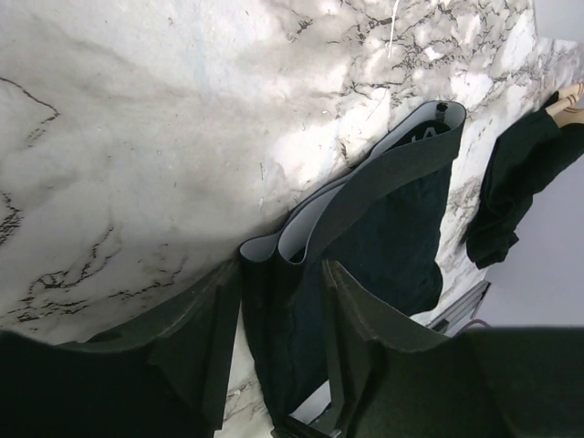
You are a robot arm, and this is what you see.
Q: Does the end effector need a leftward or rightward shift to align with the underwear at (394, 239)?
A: right
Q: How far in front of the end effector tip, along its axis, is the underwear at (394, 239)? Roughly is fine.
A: about 7 centimeters
